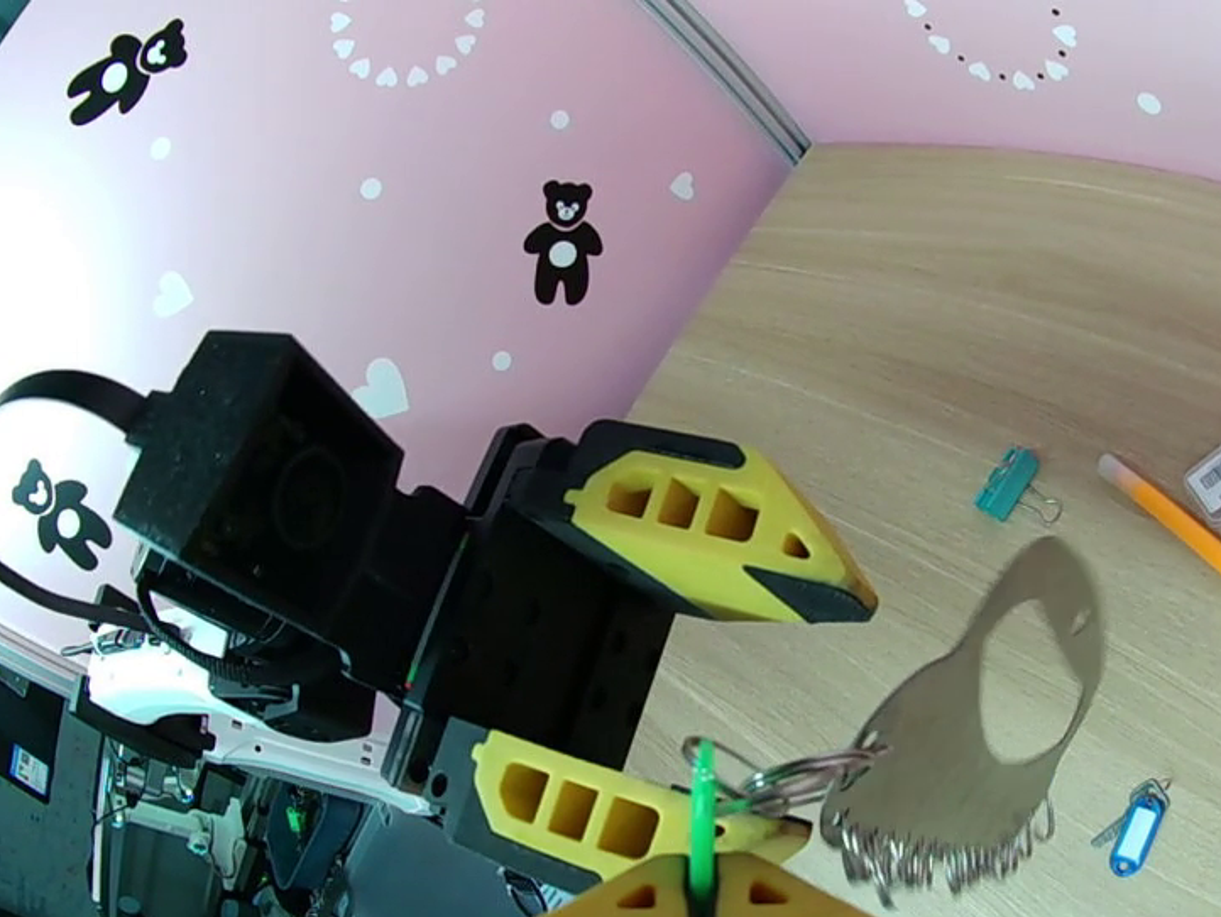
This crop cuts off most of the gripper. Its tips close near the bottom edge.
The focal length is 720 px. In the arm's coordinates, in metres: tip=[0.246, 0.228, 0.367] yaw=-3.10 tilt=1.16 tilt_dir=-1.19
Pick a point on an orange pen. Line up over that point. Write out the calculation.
Orange pen: pixel (1147, 498)
Spot straight below the gripper: (1073, 880)
Gap right in the image ≈ 0.100 m
Gap up in the image ≈ 0.217 m
Image right, in the arm's axes = (cos(yaw), sin(yaw)) = (cos(-3.10), sin(-3.10)) = (-0.999, -0.042)
Image up, in the arm's axes = (-sin(yaw), cos(yaw)) = (0.042, -0.999)
Move = gap right × image right + gap up × image up = 0.100 × (-0.999, -0.042) + 0.217 × (0.042, -0.999) = (-0.091, -0.221) m
Target = tip + move = (0.246, 0.228) + (-0.091, -0.221) = (0.155, 0.007) m
Distance to move = √((-0.091)² + (-0.221)²) = 0.239 m
Lined up already (within 0.02 m)? 0.239 ≥ 0.02, so no
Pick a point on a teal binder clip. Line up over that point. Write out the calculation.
Teal binder clip: pixel (1012, 479)
Spot straight below the gripper: (1073, 880)
Gap right in the image ≈ 0.013 m (measured parallel to the ground, though from here the point appears left of the landing spot)
Gap up in the image ≈ 0.269 m
Image right, in the arm's axes = (cos(yaw), sin(yaw)) = (cos(-3.10), sin(-3.10)) = (-0.999, -0.042)
Image up, in the arm's axes = (-sin(yaw), cos(yaw)) = (0.042, -0.999)
Move = gap right × image right + gap up × image up = 0.013 × (-0.999, -0.042) + 0.269 × (0.042, -0.999) = (-0.002, -0.269) m
Target = tip + move = (0.246, 0.228) + (-0.002, -0.269) = (0.244, -0.041) m
Distance to move = √((-0.002)² + (-0.269)²) = 0.269 m
Lined up already (within 0.02 m)? 0.269 ≥ 0.02, so no
